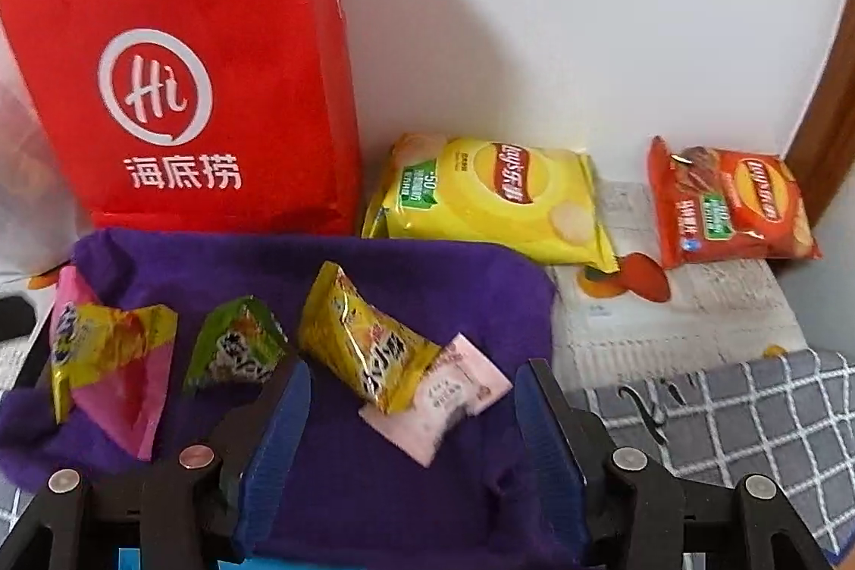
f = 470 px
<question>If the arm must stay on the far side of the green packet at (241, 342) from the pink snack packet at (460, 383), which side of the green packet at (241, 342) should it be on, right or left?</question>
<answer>left</answer>
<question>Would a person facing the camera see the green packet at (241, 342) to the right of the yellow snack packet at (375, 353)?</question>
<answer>yes</answer>
